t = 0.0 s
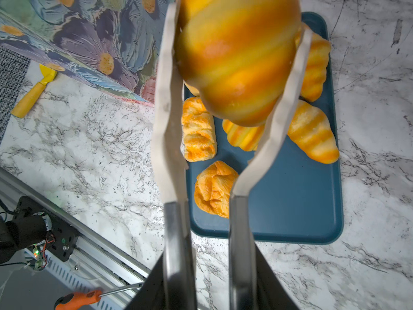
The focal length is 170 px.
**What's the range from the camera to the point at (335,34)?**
29.6 cm.

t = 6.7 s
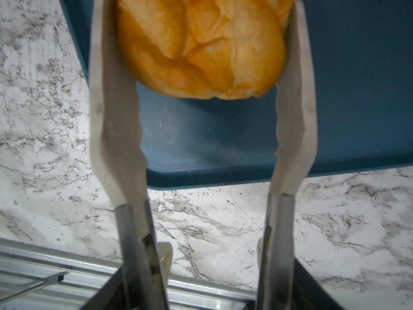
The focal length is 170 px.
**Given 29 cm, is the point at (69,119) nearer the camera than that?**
Yes.

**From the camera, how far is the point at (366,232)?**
18.0 cm.

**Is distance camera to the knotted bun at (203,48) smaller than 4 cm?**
No.

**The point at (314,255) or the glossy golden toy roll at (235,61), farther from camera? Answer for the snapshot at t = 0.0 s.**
The point at (314,255).

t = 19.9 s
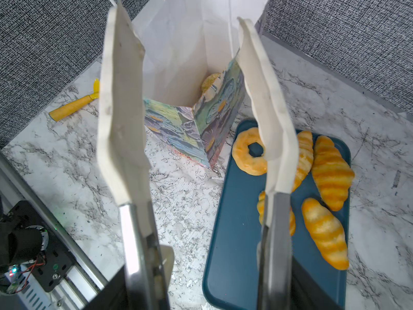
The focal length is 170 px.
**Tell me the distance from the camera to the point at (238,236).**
37.3 cm.

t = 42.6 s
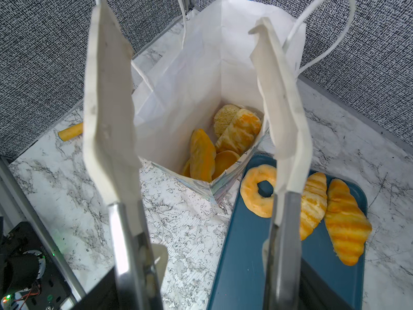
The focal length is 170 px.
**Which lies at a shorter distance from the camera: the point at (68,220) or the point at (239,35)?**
The point at (239,35).

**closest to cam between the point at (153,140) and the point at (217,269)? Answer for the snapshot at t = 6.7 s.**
The point at (153,140).

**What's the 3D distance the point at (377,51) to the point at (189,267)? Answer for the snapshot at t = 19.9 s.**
62.6 cm.

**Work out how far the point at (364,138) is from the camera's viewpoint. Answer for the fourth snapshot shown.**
41.1 cm.

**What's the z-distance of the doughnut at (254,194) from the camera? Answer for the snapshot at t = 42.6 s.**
37.1 cm.

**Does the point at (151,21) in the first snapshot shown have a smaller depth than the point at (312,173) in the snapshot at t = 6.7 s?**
No.

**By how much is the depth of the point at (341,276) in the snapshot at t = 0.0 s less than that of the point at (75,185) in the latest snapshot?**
16.7 cm.

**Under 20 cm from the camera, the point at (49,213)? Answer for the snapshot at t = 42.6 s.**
No.

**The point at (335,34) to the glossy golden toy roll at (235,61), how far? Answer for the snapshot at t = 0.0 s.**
35.2 cm.

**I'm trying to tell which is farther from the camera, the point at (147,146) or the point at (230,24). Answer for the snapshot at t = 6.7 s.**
The point at (147,146).

